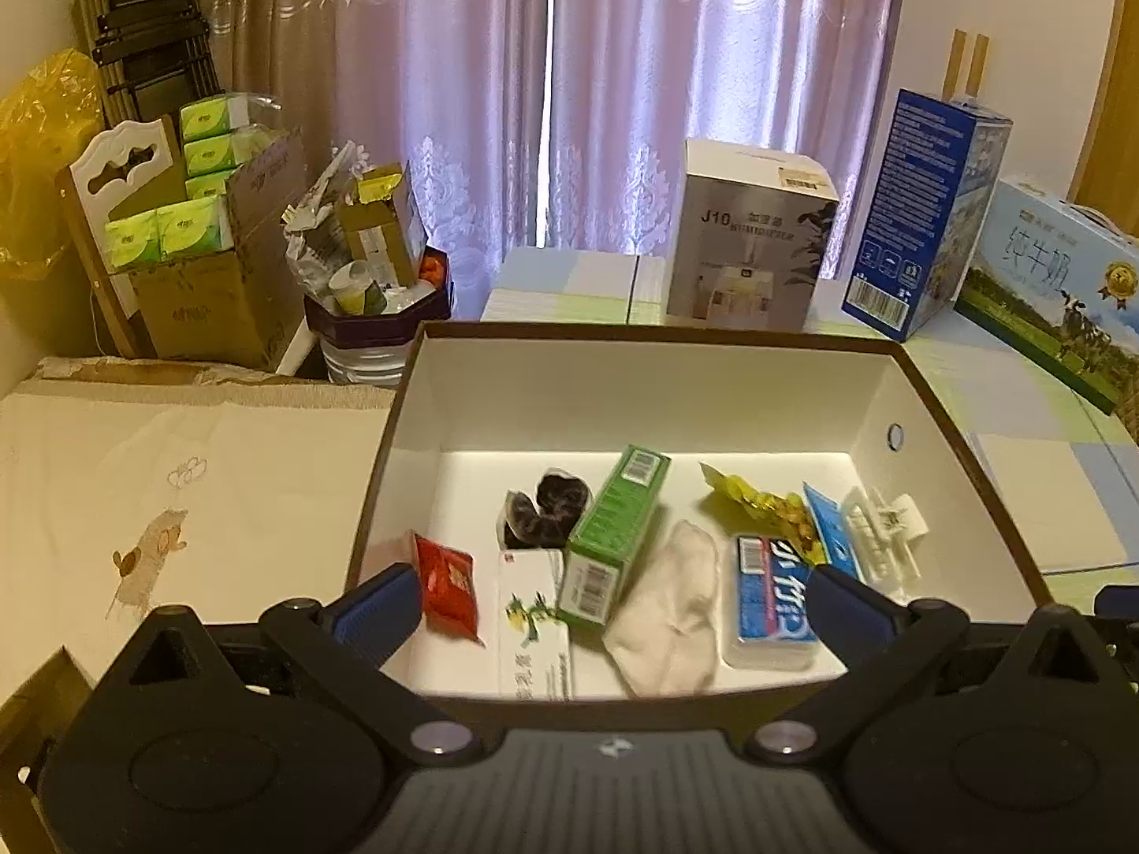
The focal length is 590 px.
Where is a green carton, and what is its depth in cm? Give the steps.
Position in the image: (619, 538)
Endpoints: (579, 520), (641, 550)
Size in the image = √((641 − 579)² + (550 − 520)²) = 69 px
True size ≈ 3.5 cm
Distance = focal length × true size ÷ size in the image = 590 × 3.5 ÷ 69 = 29.9 cm
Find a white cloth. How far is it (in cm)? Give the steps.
Position in the image: (671, 621)
Endpoints: (621, 608), (717, 610)
Size in the image = √((717 − 621)² + (610 − 608)²) = 96 px
True size ≈ 5.0 cm
Distance = focal length × true size ÷ size in the image = 590 × 5.0 ÷ 96 = 30.7 cm
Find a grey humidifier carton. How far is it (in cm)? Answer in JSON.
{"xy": [750, 235], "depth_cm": 46.2}
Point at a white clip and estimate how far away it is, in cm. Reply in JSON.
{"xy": [884, 534], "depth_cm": 34.9}
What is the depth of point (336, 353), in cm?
100.5
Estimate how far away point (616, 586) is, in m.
0.283
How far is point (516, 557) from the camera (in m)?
0.335
